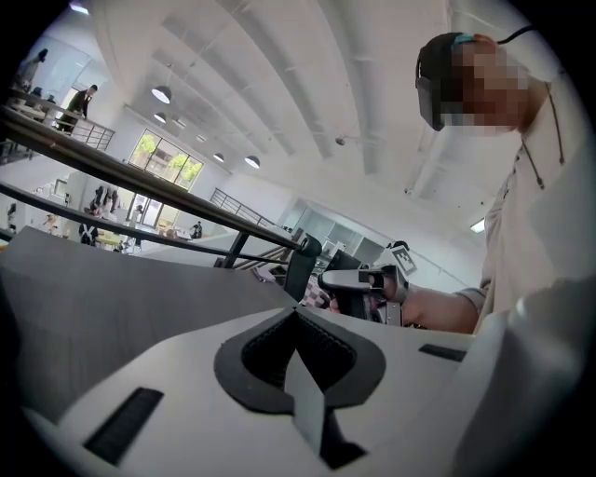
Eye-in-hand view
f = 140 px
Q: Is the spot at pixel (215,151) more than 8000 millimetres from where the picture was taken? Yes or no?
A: No.
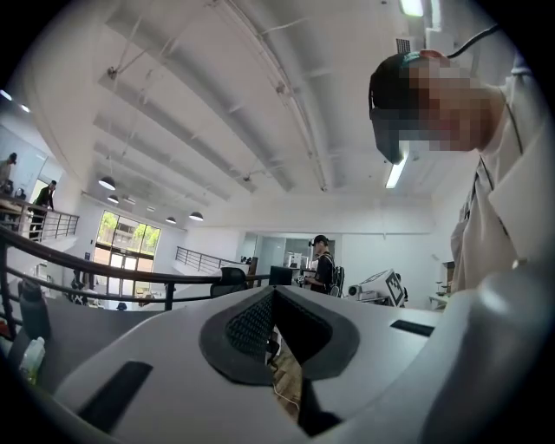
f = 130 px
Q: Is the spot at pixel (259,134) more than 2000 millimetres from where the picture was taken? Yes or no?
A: Yes.
